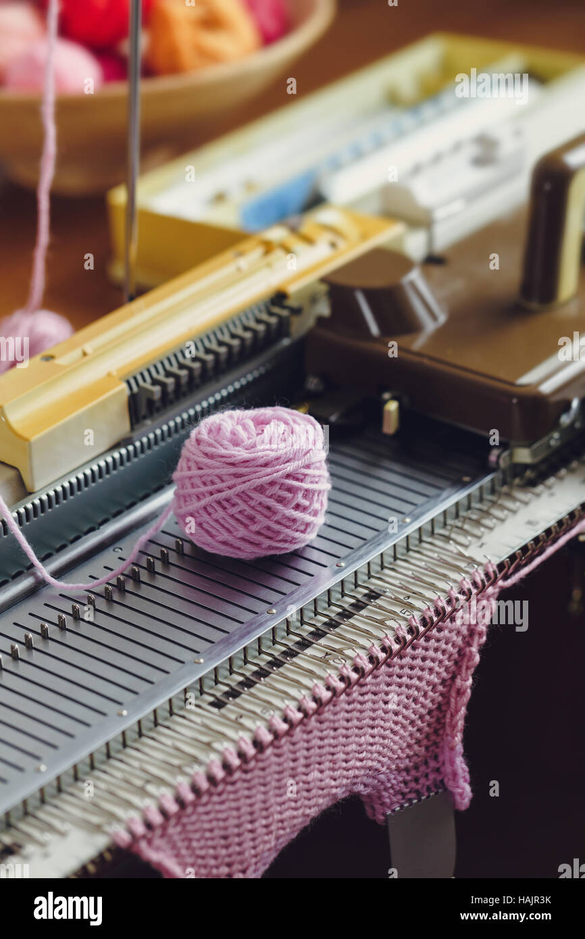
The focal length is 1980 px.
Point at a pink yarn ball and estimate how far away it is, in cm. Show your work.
Pixel: (252, 483)
Edge pixels: (182, 527), (323, 436)
Size in the image = sqrt((323 - 182)**2 + (527 - 436)**2) = 168 px
Real size ~ 4.8 cm
Distance = focal length * real size / size in the image = 1980 * 4.8 / 168 = 56.6 cm
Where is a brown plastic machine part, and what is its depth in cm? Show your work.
Pixel: (383, 296)
Edge pixels: (327, 282), (442, 311)
Size in the image = sqrt((442 - 327)**2 + (311 - 282)**2) = 119 px
Real size ~ 3.8 cm
Distance = focal length * real size / size in the image = 1980 * 3.8 / 119 = 63.2 cm
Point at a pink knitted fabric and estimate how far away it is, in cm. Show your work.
Pixel: (327, 760)
Edge pixels: (153, 864), (497, 594)
Size in the image = sqrt((497 - 153)**2 + (864 - 594)**2) = 437 px
Real size ~ 12.2 cm
Distance = focal length * real size / size in the image = 1980 * 12.2 / 437 = 55.3 cm
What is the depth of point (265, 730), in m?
0.53
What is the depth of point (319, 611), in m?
0.57
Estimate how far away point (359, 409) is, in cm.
64.4
